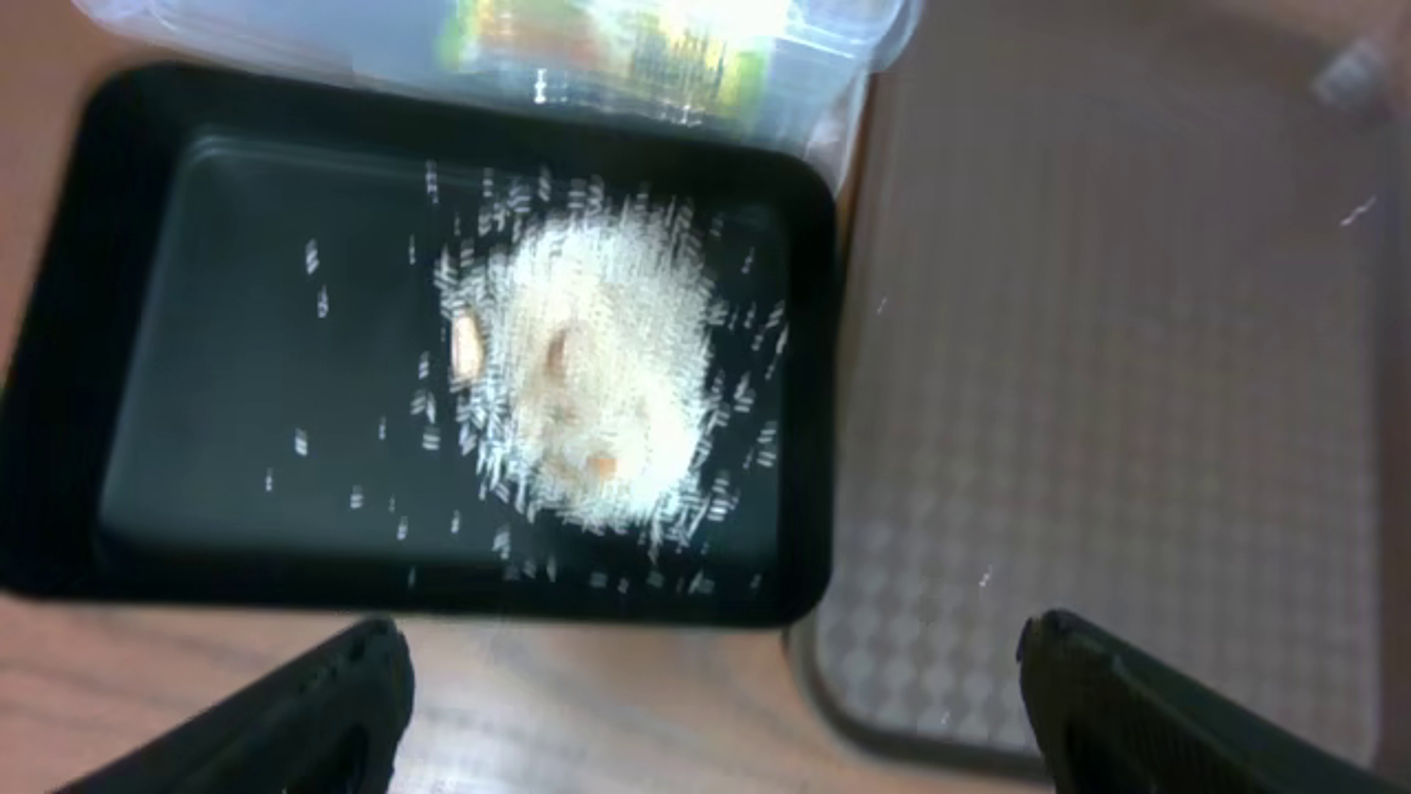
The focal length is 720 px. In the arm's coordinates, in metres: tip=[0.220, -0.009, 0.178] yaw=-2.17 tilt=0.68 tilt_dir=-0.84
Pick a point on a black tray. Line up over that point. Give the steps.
Black tray: pixel (184, 362)
Where the gripper would land: (613, 582)
Gap right in the picture ≈ -0.163 m
Gap up in the picture ≈ 0.080 m
Picture right, in the arm's axes = (cos(yaw), sin(yaw)) = (cos(-2.17), sin(-2.17)) = (-0.564, -0.826)
Picture up, in the arm's axes = (-sin(yaw), cos(yaw)) = (0.826, -0.564)
Move = gap right × picture right + gap up × picture up = -0.163 × (-0.564, -0.826) + 0.080 × (0.826, -0.564) = (0.158, 0.090) m
Goal = tip + move = (0.220, -0.009) + (0.158, 0.090) = (0.378, 0.081) m
Distance to move = √(0.158² + 0.090²) = 0.182 m
Lined up already (within 0.02 m)? 0.182 ≥ 0.02, so no
